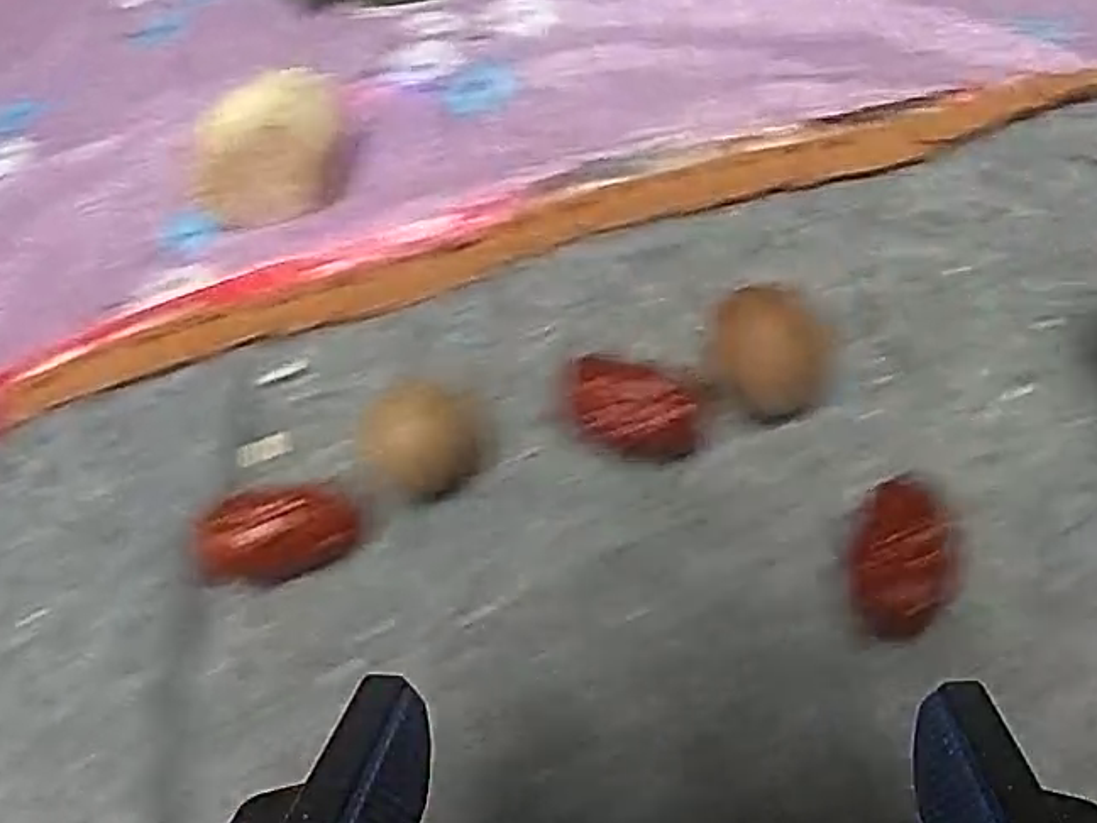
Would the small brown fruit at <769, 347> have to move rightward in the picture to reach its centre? no
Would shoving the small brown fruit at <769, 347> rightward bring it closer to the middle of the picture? no
